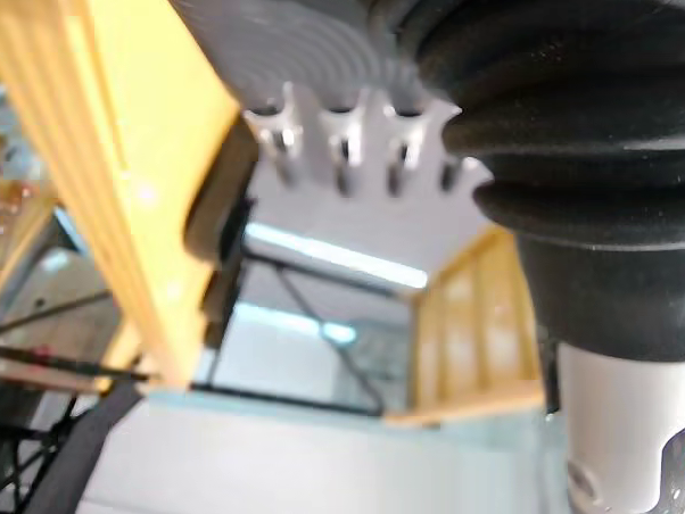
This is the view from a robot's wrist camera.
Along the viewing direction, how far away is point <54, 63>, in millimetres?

176 millimetres

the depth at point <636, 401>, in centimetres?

6.7 centimetres

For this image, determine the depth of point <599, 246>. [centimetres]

5.4 centimetres

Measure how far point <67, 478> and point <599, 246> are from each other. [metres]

1.578 metres

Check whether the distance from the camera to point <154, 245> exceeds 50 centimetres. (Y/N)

N

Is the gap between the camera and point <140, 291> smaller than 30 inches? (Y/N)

Y

